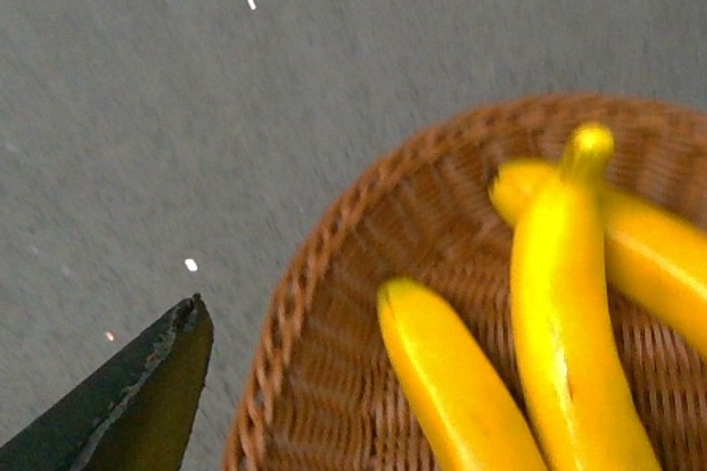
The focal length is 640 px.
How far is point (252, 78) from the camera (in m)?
0.44
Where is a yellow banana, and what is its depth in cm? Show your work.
Location: (478, 432)
Endpoints: (424, 433), (511, 397)
Size in pixels = sqrt((511 - 424)**2 + (433 - 397)**2) = 94 px
Real size ~ 3.7 cm
Distance = focal length * real size / size in pixels = 640 * 3.7 / 94 = 25.2 cm
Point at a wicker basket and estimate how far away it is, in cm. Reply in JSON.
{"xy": [328, 462], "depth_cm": 25.2}
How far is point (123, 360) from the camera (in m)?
0.08
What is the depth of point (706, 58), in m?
0.40
